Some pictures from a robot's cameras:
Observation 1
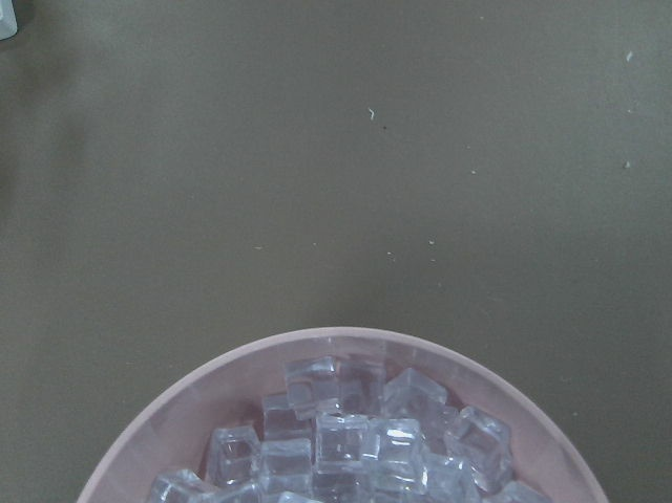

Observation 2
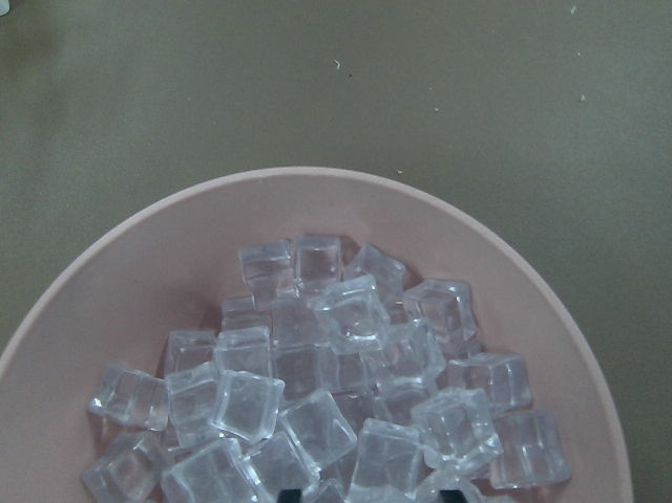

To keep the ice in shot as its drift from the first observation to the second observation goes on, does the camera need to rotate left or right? left
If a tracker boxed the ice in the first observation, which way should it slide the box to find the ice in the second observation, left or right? left
